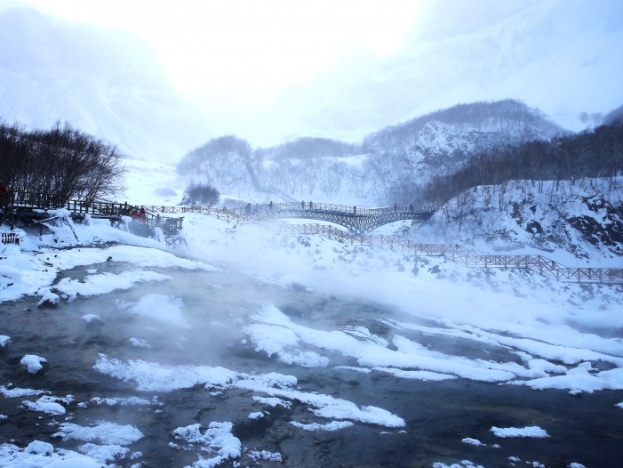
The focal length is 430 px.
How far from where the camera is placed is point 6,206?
25.0 m

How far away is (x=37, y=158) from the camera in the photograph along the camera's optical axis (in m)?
33.5

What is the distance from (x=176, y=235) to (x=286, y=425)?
1231 inches

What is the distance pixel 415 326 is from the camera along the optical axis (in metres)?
20.3

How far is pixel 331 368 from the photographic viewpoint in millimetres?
13478

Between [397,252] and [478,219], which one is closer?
[397,252]

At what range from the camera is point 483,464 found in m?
8.30

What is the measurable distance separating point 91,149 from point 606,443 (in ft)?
141

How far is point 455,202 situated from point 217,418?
61.1 m

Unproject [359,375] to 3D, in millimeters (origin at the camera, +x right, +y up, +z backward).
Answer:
(1466, -4296, -13134)

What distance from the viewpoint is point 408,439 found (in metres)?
9.20

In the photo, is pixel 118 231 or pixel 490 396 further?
pixel 118 231

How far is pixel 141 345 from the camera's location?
493 inches

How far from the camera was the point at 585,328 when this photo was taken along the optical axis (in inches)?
937

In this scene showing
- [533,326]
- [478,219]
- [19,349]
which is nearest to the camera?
[19,349]

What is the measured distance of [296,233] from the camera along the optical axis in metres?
44.5

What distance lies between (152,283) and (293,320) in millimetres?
6686

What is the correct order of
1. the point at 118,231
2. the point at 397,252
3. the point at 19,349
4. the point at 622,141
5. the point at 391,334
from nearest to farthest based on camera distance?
the point at 19,349, the point at 391,334, the point at 118,231, the point at 397,252, the point at 622,141

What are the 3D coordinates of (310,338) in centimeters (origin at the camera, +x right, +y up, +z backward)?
(-3, -385, -1590)

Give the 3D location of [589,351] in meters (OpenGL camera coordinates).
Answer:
(11.94, -5.06, -18.40)

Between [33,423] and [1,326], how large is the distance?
6.16m

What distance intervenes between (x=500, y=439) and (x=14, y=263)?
761 inches
